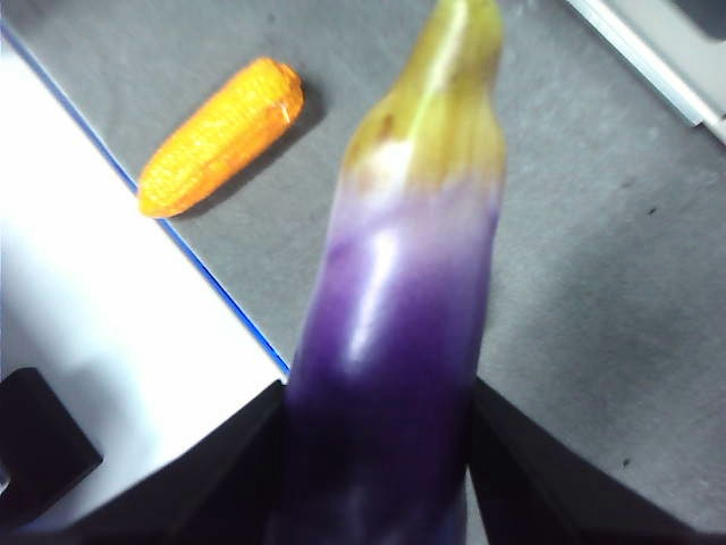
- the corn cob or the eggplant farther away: The corn cob.
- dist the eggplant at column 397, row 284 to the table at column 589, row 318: 11.2 inches.
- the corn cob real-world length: 5.5 inches.
